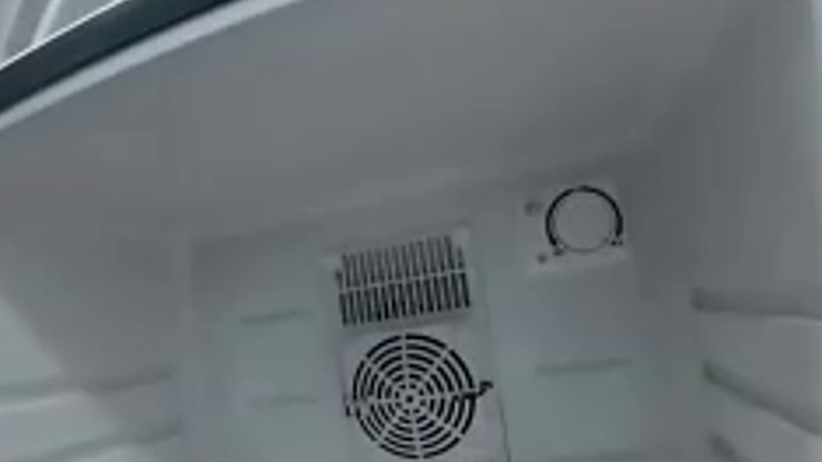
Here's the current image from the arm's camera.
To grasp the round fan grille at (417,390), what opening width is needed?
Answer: 8.3cm
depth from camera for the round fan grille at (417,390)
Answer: 32.6cm
